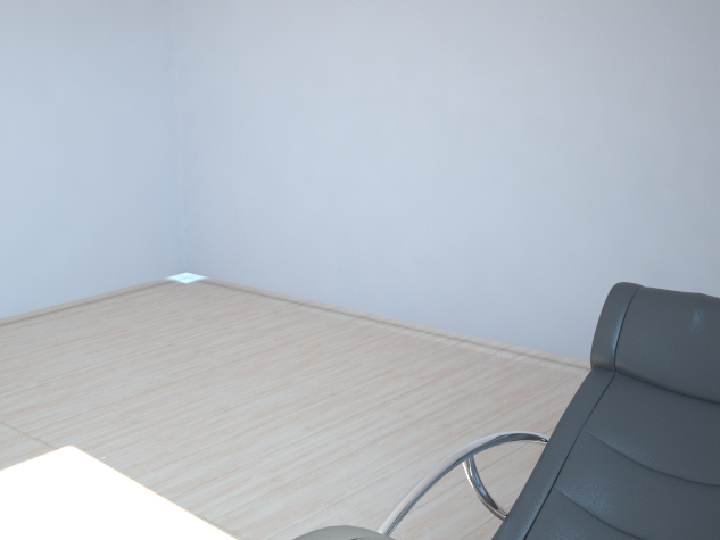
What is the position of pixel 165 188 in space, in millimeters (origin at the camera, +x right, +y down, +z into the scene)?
(-1351, -568, 6917)

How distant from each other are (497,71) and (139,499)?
2.80m

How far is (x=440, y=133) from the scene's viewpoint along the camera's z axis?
18.0ft

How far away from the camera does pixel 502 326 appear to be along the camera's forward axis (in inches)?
216

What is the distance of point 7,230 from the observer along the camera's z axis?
603 centimetres

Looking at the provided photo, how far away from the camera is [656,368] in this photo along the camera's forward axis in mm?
2909

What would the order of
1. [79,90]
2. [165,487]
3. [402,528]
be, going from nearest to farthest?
[402,528]
[165,487]
[79,90]

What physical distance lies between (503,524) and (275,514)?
1.23 metres

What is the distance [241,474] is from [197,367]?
1.34 meters

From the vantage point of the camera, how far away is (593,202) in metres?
5.00

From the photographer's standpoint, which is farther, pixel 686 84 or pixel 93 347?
pixel 93 347

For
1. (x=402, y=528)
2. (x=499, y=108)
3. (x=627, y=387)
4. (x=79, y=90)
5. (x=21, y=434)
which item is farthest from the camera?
(x=79, y=90)

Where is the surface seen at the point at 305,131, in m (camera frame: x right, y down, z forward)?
(-0.34, -0.85, 6.15)

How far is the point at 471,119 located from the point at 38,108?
8.78ft

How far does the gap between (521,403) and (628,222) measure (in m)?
1.00

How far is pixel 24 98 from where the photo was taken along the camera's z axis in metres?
5.98

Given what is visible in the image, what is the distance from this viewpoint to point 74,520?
367 centimetres

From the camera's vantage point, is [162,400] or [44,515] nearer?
[44,515]

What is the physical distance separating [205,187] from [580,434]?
4473 mm

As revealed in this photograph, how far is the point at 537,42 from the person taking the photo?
5015mm

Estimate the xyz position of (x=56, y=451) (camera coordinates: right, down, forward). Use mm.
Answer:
(-1288, 772, 4255)

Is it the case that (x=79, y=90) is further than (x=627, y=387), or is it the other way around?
(x=79, y=90)

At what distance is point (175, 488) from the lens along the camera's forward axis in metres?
3.92
